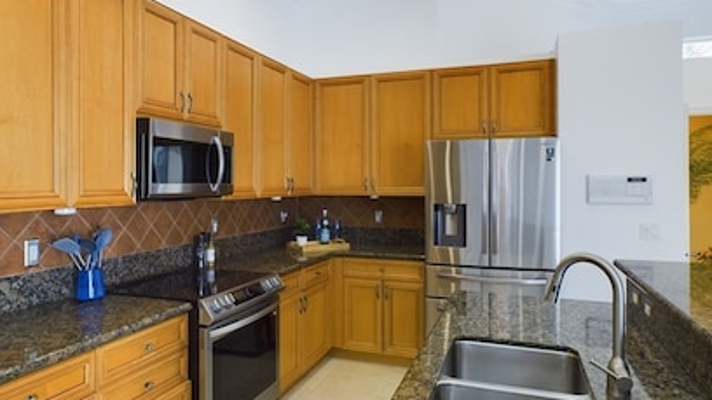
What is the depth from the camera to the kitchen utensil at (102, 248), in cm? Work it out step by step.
Edges: (110, 227), (95, 264)
Physical size parallel to the image plane ≈ 19.0 cm
Apparent size = √((110 − 95)² + (264 − 227)²) = 40 px
Focal length ≈ 470 px
Depth = focal length × physical size / apparent size = 470 × 19.0 / 40 = 223.2 cm
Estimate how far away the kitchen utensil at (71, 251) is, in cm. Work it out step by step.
Edges: (53, 240), (86, 267)
Physical size parallel to the image plane ≈ 19.3 cm
Apparent size = √((86 − 53)² + (267 − 240)²) = 43 px
Depth = focal length × physical size / apparent size = 470 × 19.3 / 43 = 211.0 cm
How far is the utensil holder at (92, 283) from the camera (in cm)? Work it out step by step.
Edges: (91, 268), (90, 301)
Physical size parallel to the image plane ≈ 15.3 cm
Apparent size = √((91 − 90)² + (301 − 268)²) = 33 px
Depth = focal length × physical size / apparent size = 470 × 15.3 / 33 = 217.9 cm
